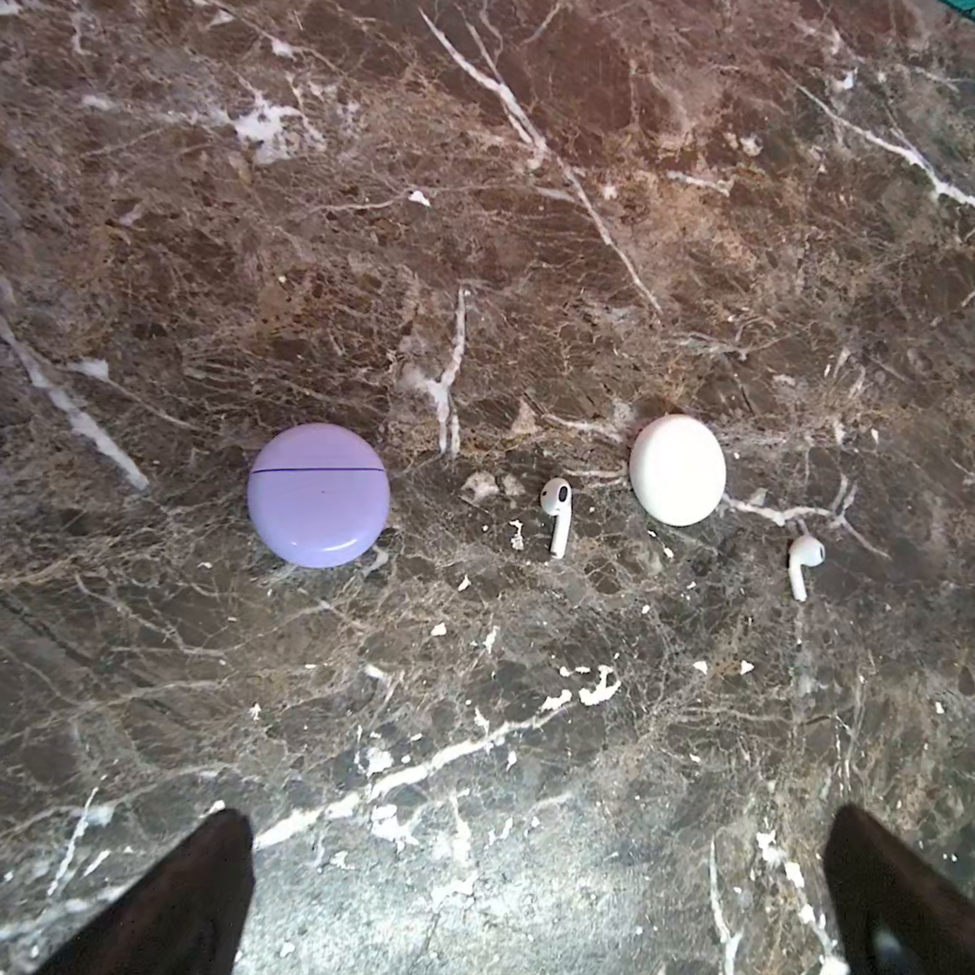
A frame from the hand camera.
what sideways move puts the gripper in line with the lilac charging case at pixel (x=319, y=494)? Left by 7.3 cm.
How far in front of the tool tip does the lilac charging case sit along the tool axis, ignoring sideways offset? About 12.9 cm.
